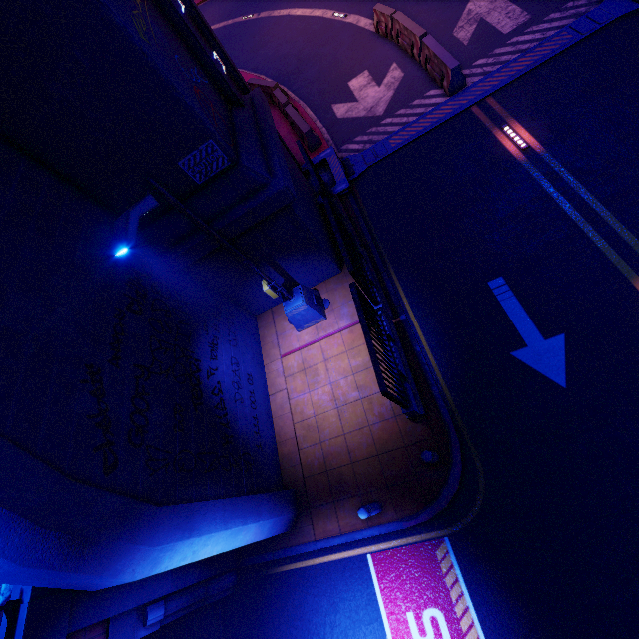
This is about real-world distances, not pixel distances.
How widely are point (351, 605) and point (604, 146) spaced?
496 inches

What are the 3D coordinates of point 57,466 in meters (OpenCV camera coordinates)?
(-3.50, 1.96, 4.26)

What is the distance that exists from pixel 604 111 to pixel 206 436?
13.0 metres

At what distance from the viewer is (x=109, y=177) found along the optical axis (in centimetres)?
651

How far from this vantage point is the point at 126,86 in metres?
5.34

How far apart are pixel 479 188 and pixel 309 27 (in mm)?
15972

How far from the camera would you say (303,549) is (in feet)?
25.0

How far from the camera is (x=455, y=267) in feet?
28.8

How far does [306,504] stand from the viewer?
26.2ft

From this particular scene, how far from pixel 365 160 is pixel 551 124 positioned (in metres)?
5.59

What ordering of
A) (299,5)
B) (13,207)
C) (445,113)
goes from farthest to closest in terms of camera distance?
1. (299,5)
2. (445,113)
3. (13,207)

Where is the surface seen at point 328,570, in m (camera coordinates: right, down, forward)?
(0.22, 5.81, 7.39)

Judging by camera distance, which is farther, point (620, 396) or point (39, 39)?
point (620, 396)

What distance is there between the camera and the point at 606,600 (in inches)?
212

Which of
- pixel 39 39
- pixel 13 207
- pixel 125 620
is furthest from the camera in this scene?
pixel 125 620

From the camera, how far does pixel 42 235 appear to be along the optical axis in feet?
17.8

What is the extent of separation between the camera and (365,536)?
23.4 ft

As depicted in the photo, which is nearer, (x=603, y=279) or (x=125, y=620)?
(x=125, y=620)

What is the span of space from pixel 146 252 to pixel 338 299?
532cm

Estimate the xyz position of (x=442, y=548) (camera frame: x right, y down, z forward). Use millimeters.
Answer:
(2552, 4743, 6613)

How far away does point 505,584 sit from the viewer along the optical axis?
600 centimetres

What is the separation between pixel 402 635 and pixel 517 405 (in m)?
5.20

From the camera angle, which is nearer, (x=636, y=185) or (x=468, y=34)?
(x=636, y=185)
